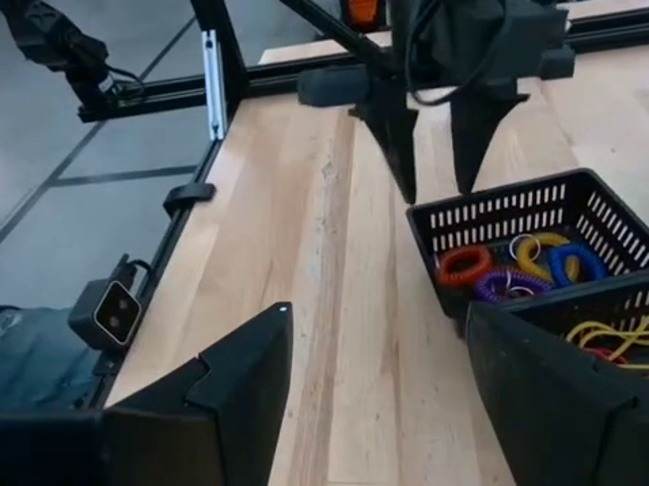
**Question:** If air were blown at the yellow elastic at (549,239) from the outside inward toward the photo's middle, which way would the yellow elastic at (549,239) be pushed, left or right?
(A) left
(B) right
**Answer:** A

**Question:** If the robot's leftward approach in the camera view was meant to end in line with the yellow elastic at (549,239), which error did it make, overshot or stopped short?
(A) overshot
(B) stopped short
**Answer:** A

